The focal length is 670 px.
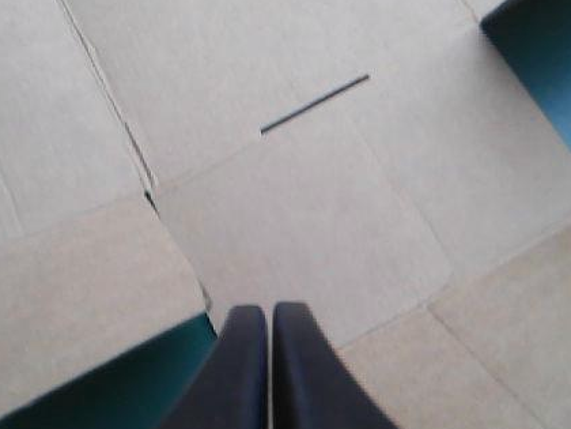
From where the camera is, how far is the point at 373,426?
80 millimetres

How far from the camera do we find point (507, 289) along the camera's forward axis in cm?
29.3

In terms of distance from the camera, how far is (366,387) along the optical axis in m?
0.282

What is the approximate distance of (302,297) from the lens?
0.293m

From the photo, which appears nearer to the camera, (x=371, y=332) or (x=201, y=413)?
(x=201, y=413)

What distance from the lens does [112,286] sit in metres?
0.261

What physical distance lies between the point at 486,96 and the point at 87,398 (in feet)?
0.732

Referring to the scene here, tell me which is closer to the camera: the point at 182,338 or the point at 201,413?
the point at 201,413

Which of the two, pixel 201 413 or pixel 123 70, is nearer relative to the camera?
pixel 201 413

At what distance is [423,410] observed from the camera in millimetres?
280

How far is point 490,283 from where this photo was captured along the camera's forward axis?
294 mm

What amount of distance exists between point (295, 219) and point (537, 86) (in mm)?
132

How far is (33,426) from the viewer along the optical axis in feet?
0.913

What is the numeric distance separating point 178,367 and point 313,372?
20.3 centimetres

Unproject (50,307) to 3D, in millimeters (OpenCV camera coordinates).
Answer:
(-89, 35, 255)

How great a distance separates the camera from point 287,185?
0.308 metres

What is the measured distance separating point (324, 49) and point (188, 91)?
7.0 centimetres

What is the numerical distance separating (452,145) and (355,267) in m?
0.074

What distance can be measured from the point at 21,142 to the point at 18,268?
70mm

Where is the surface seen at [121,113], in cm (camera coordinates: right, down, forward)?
(-7.9, -4.8, 31.9)

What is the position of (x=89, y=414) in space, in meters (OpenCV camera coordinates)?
(-0.080, 0.082, 0.279)
